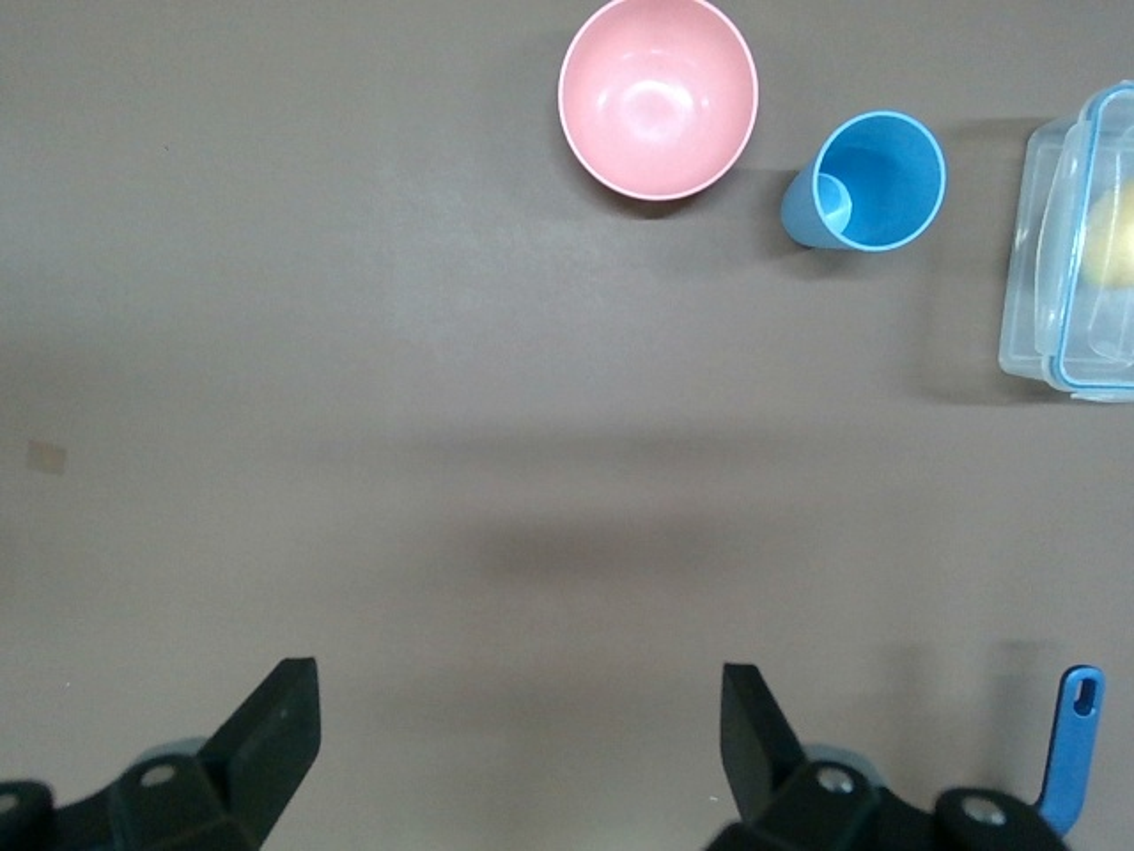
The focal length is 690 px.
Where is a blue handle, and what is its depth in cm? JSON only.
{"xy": [1067, 750], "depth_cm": 50.3}
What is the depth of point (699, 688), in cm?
58.4
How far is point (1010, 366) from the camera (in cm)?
53.9
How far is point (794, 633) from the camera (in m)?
0.579
